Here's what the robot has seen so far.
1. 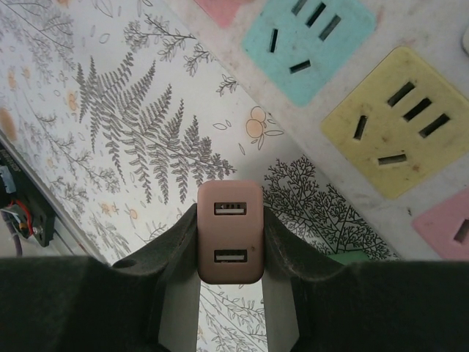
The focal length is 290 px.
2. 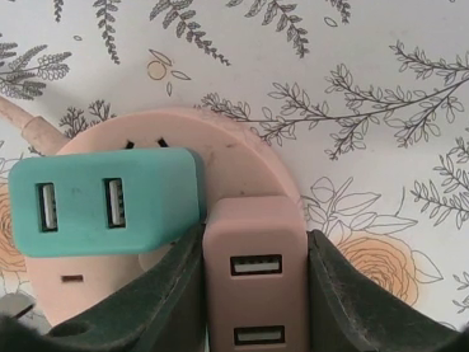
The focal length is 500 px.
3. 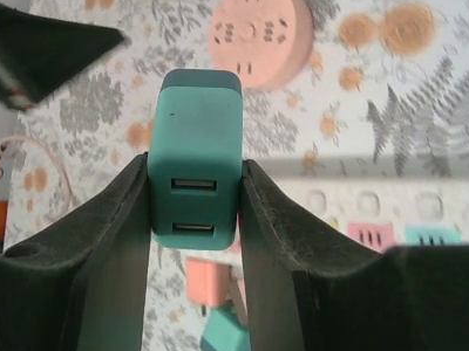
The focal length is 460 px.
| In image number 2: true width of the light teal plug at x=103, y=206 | 2.5 cm |
